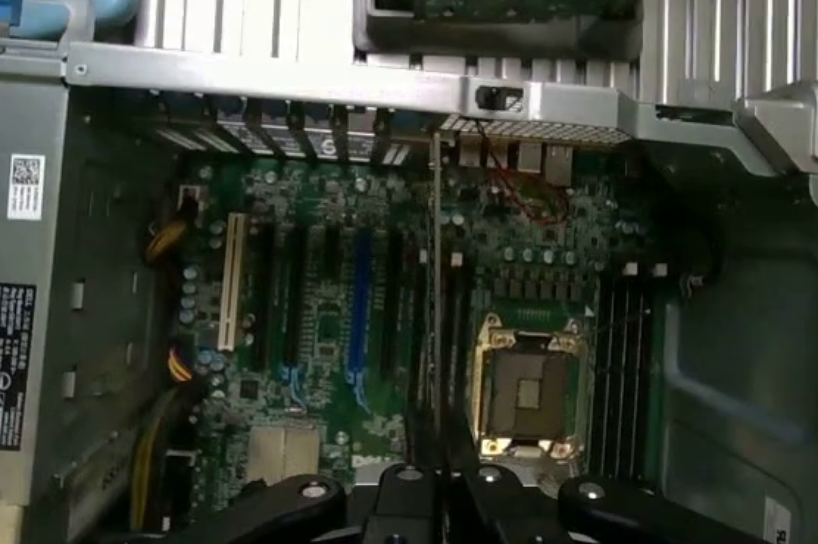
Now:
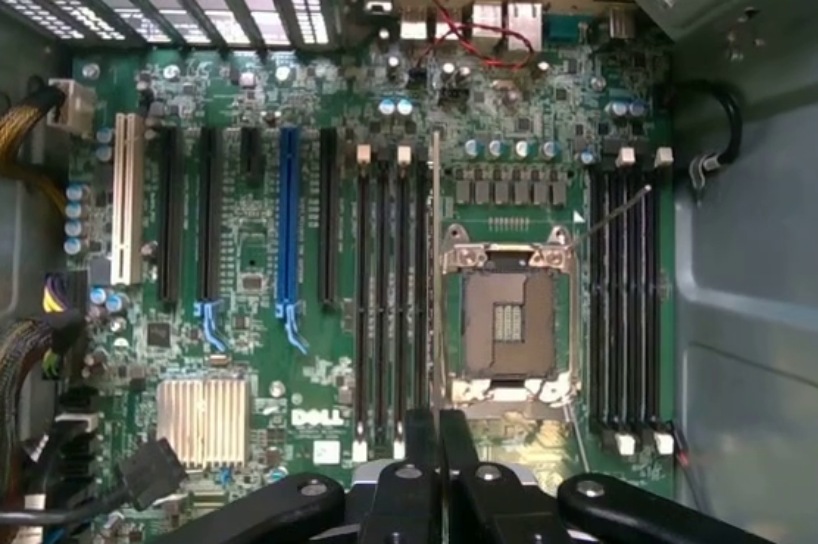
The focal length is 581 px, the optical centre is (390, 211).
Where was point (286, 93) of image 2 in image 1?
[362, 199]
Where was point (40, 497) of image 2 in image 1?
[166, 520]
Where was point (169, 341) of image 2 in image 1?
[257, 395]
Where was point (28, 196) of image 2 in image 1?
[157, 276]
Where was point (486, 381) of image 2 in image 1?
[508, 440]
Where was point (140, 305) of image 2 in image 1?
[235, 364]
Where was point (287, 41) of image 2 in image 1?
[367, 160]
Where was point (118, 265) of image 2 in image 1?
[224, 335]
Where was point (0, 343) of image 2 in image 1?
[159, 405]
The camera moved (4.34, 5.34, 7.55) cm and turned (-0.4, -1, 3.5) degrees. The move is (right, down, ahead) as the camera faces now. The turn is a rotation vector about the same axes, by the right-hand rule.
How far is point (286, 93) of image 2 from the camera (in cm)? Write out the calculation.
Same point in image 1: (362, 199)
Lens distortion: small
Corrected for the turn = (362, 199) rotated by (0.4, 1, -3.5) degrees = (371, 196)
Parallax in y = 196 - 93 = 103 px
Pixels from centre = 196 - 211 = -15 px
Depth = (focal length * move down - pixels from centre * move ahead) / parallax = (581 * 5.34 - (-15) * 7.55) / 103 = (3102.54 - (-113.25)) / 103 = 3215.79 / 103 = 31.2 cm
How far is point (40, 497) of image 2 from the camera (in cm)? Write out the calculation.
Same point in image 1: (166, 520)
Lens distortion: small
Corrected for the turn = (166, 520) rotated by (0.4, 1, -3.5) degrees = (197, 526)
Parallax in x = 197 - 40 = 157 px
Pixels from centre = 197 - 390 = -193 px
Depth = (focal length * move right - pixels from centre * move ahead) / parallax = (581 * 4.34 - (-193) * 7.55) / 157 = (2521.54 - (-1457.15)) / 157 = 3978.69 / 157 = 25.3 cm
